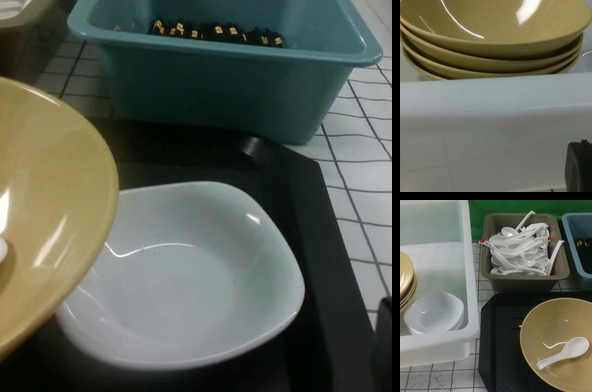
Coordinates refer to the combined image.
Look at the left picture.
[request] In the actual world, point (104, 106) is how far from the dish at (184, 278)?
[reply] 23.8 cm
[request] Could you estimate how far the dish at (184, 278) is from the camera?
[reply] 29.5 cm
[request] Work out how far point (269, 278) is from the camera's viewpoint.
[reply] 27.3 cm
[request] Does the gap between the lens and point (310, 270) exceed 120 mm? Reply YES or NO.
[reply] YES
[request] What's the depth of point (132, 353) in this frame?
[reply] 23.3 cm
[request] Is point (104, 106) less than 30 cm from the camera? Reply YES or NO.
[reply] NO
